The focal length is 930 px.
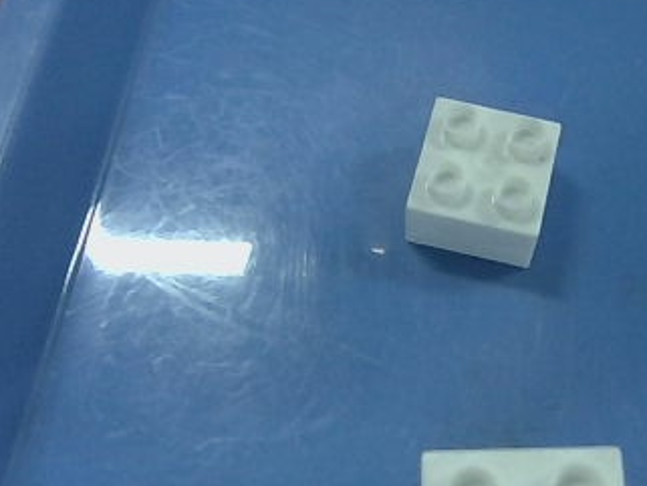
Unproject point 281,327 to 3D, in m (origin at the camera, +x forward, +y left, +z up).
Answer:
(0.227, 0.010, -0.020)

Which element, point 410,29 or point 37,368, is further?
point 410,29

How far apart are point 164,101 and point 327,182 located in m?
0.05

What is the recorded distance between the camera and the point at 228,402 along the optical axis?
22.1cm

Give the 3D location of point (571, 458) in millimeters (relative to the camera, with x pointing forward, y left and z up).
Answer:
(141, -38, -33)

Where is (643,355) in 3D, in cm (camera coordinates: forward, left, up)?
(21.6, -7.7, -2.7)

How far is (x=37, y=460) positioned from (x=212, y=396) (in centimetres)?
4.0

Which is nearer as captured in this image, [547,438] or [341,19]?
[547,438]

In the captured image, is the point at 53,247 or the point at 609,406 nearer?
the point at 609,406

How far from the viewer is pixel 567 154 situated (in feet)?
0.79

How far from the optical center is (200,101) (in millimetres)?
255

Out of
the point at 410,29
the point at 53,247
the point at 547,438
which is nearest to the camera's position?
the point at 547,438

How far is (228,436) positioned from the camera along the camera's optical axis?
21.8 centimetres

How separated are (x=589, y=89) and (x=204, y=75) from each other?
4.12 inches

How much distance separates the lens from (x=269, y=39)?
0.26 meters

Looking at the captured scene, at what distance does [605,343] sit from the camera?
0.717 ft

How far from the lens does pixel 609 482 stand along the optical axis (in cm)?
13.8

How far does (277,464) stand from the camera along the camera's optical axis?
0.702 feet

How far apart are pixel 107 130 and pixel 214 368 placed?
72 millimetres

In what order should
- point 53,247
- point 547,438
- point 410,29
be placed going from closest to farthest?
point 547,438, point 53,247, point 410,29

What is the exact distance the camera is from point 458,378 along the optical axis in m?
0.22

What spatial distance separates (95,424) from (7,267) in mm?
41

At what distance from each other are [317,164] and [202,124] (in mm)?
33
